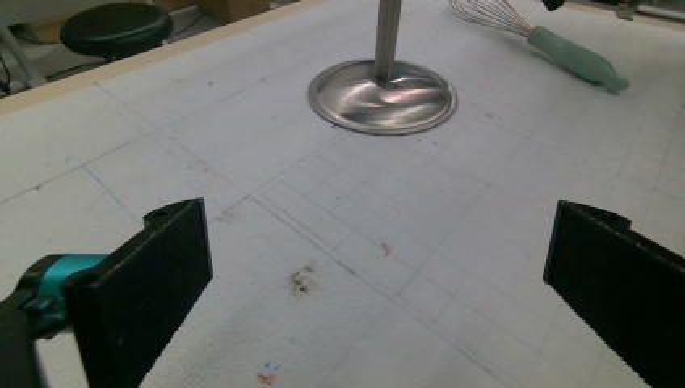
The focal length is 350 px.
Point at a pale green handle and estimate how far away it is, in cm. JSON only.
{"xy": [580, 60], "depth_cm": 39.0}
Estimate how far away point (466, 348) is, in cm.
17.6
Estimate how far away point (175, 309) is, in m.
0.076
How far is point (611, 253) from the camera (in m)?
0.076
